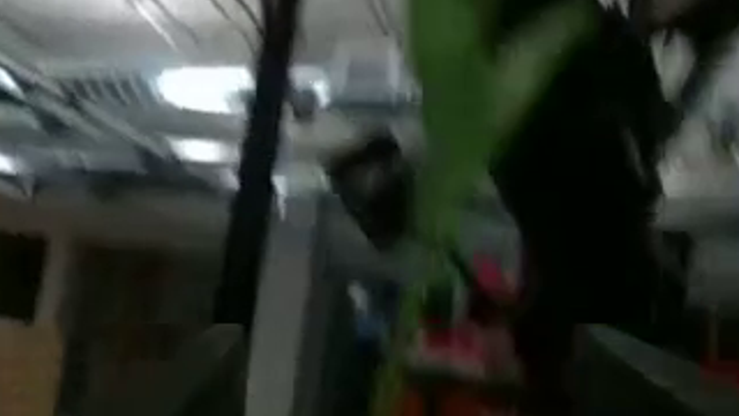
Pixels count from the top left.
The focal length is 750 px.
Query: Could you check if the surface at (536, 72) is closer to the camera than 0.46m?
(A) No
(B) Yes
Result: (B)
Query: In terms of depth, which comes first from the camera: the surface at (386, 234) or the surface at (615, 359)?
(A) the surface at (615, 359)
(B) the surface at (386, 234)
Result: (A)
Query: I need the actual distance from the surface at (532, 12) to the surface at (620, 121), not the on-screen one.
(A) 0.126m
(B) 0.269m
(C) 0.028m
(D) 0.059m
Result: (D)
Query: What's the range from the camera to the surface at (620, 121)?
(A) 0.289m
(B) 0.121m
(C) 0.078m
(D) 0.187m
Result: (A)
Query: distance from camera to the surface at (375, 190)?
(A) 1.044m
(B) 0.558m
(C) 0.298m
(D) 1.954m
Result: (C)
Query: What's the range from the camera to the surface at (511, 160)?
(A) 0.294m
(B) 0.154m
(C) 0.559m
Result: (A)
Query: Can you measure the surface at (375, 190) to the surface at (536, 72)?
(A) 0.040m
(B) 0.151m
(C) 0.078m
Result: (C)
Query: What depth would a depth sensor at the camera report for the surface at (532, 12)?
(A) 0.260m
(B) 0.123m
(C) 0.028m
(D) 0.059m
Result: (A)
